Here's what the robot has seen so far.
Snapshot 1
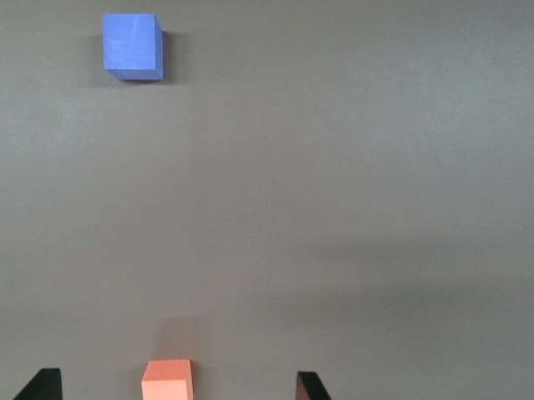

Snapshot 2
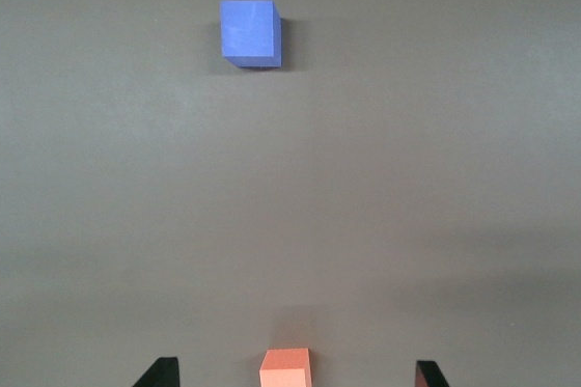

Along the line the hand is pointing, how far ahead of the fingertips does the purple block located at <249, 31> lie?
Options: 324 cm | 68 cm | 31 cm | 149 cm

31 cm

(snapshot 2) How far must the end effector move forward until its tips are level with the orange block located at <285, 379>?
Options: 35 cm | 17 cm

35 cm

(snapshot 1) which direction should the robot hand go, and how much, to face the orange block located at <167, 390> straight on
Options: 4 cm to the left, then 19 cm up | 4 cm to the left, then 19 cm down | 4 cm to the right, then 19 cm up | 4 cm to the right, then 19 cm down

4 cm to the left, then 19 cm down

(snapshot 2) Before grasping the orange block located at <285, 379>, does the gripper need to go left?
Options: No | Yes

Yes

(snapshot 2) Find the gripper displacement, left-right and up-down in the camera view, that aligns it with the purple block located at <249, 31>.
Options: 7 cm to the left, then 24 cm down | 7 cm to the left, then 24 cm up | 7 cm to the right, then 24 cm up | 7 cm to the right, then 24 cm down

7 cm to the left, then 24 cm up

